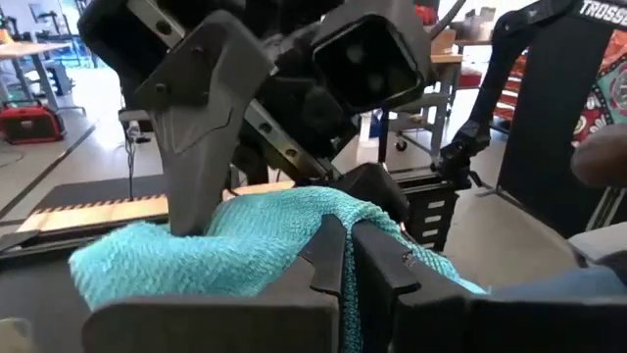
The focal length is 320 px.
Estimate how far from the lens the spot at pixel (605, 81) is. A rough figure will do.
Approximately 150 cm.
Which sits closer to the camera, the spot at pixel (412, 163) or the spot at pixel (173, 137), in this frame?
The spot at pixel (173, 137).
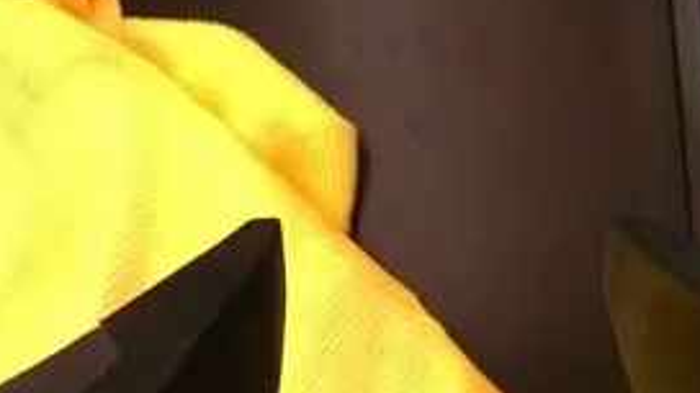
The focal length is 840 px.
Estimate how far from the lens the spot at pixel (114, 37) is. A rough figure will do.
Approximately 25 cm.
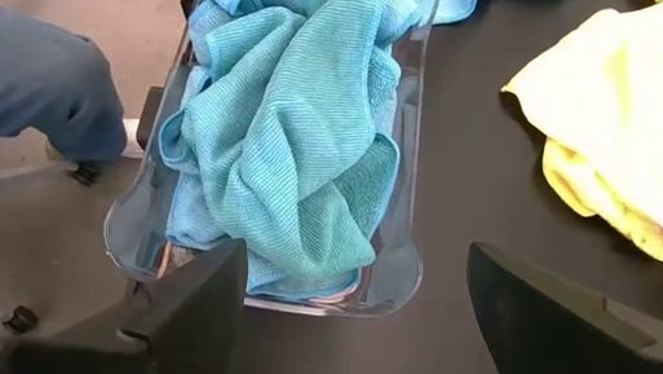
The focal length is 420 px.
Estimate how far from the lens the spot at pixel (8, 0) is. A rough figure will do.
Approximately 127 cm.
